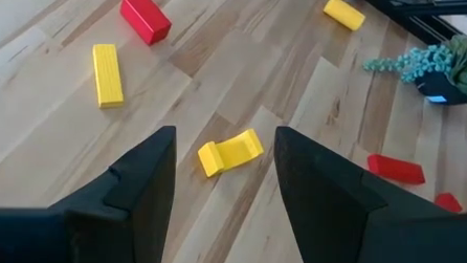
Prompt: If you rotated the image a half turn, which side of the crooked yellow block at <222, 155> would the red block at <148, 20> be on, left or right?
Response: Right.

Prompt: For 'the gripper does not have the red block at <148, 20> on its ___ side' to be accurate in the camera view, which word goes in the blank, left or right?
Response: Right.

